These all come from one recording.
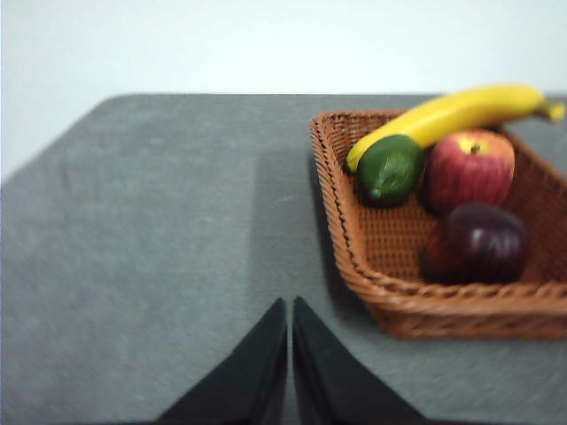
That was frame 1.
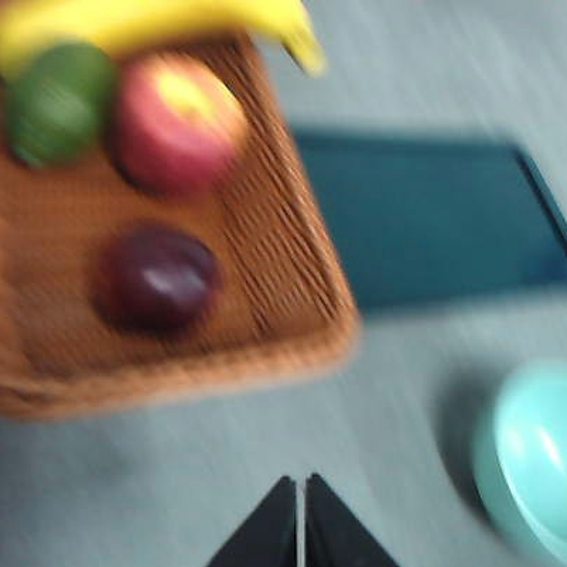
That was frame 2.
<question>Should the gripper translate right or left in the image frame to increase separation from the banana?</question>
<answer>right</answer>
